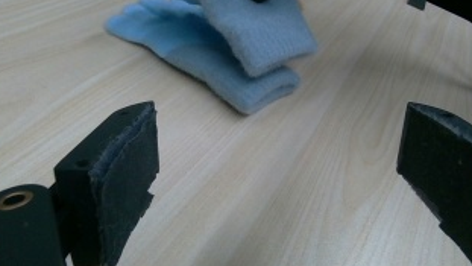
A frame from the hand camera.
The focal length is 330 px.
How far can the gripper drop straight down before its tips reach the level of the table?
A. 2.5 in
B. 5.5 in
A
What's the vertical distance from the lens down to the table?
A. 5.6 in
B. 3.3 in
A
